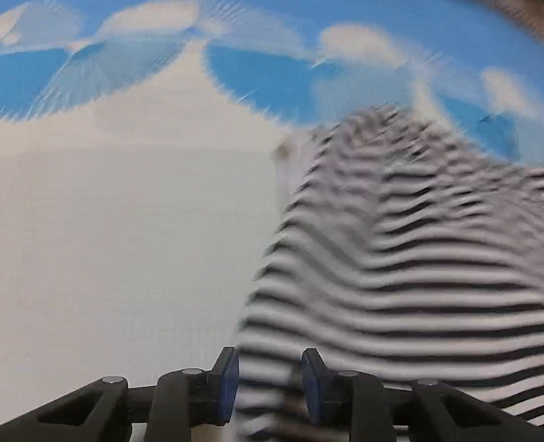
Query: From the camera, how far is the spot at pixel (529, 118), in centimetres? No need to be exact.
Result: 50 centimeters.
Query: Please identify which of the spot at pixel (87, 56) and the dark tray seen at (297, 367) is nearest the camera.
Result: Dark tray not visible.
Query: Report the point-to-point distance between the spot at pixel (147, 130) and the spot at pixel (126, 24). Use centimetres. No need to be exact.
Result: 24 centimeters.
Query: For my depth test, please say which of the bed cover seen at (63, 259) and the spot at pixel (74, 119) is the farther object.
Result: The spot at pixel (74, 119).
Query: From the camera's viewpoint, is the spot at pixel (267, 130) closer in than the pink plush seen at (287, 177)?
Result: Pink plush not visible.
